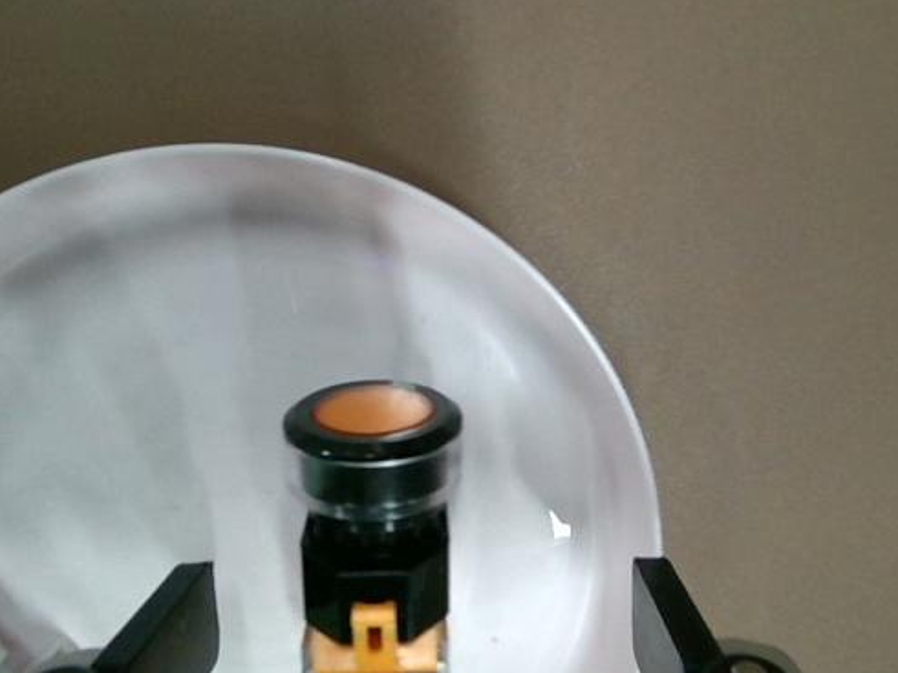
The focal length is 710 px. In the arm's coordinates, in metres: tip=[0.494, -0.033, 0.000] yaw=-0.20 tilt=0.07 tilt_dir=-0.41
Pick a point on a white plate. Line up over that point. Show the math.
White plate: pixel (103, 341)
Going straight down, the gripper lands at: (423, 573)
Gap right in the image ≈ -0.070 m
Gap up in the image ≈ 0.055 m
Image right, in the arm's axes = (cos(yaw), sin(yaw)) = (cos(-0.20), sin(-0.20)) = (0.980, -0.199)
Image up, in the arm's axes = (-sin(yaw), cos(yaw)) = (0.199, 0.980)
Move = gap right × image right + gap up × image up = -0.070 × (0.980, -0.199) + 0.055 × (0.199, 0.980) = (-0.058, 0.068) m
Goal = tip + move = (0.494, -0.033) + (-0.058, 0.068) = (0.436, 0.035) m
Distance to move = √((-0.058)² + 0.068²) = 0.089 m
Lined up before moving (within 0.02 m)? 0.089 ≥ 0.02, so no
